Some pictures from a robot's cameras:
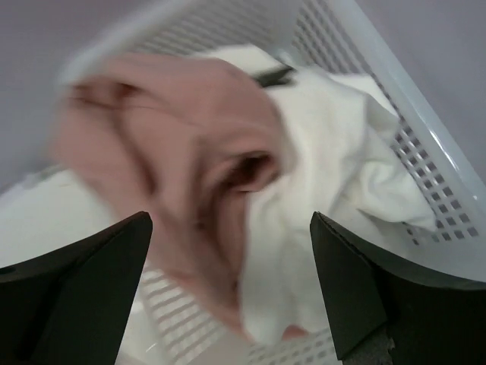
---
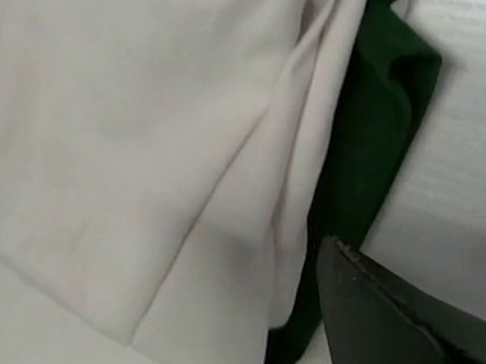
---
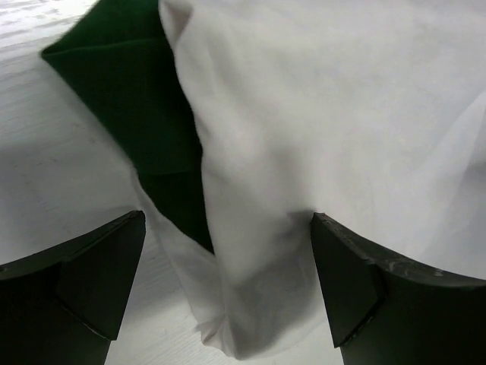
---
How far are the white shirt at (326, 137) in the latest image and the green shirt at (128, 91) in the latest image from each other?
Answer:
3.7 inches
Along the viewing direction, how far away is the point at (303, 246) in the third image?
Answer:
5.8 inches
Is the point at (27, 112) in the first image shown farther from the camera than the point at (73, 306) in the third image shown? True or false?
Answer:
True
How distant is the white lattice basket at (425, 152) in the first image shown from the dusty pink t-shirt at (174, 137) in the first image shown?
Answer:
7.3 inches
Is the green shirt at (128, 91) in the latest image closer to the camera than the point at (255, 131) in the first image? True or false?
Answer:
True
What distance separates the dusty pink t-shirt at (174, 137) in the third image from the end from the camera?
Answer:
7.8 inches
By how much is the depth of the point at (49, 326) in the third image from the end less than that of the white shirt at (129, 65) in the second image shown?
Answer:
6.1 inches
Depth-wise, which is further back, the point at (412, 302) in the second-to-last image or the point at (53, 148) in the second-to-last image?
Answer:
The point at (53, 148) in the second-to-last image
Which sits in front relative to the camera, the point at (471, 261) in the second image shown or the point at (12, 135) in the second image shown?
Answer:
The point at (471, 261) in the second image shown
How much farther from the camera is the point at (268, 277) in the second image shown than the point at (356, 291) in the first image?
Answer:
5.6 inches
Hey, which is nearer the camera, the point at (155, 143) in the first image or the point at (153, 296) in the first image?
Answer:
The point at (155, 143) in the first image
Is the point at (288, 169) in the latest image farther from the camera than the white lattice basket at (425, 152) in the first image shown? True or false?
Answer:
False
